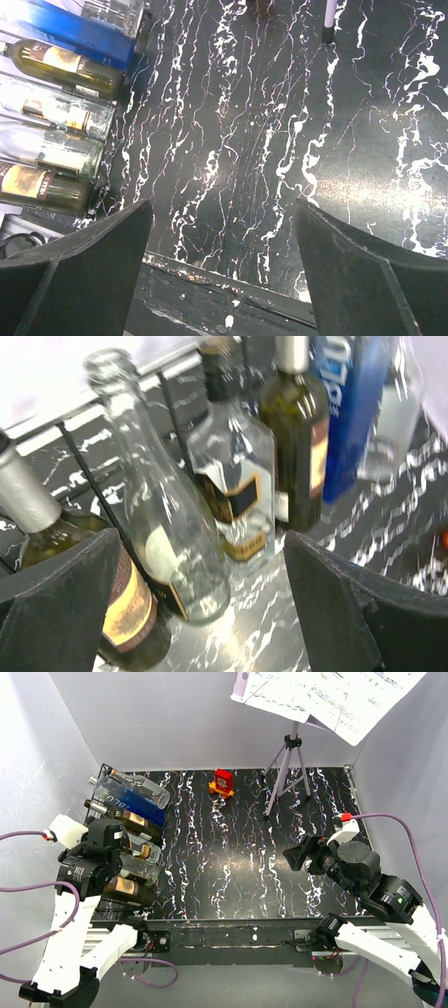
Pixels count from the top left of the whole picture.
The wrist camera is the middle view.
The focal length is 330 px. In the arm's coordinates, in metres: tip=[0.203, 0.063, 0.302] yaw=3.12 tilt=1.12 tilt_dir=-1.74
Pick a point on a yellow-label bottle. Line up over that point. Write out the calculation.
Yellow-label bottle: pixel (123, 606)
Where the gripper would land: (148, 556)
Offset right in the image ≈ -0.020 m
Offset up in the image ≈ -0.041 m
Image right, in the arm's axes = (cos(yaw), sin(yaw)) = (cos(3.12), sin(3.12)) = (-1.000, 0.022)
Image up, in the arm's axes = (-sin(yaw), cos(yaw)) = (-0.022, -1.000)
Move = offset right × image right + offset up × image up = -0.020 × (-1.000, 0.022) + (-0.041) × (-0.022, -1.000) = (0.021, 0.041) m
Goal = tip + move = (0.203, 0.063) + (0.021, 0.041) = (0.224, 0.104) m
Length of the move = √(0.021² + 0.041²) = 0.046 m
Lined up before the move (within 0.02 m)? 0.046 ≥ 0.02, so no
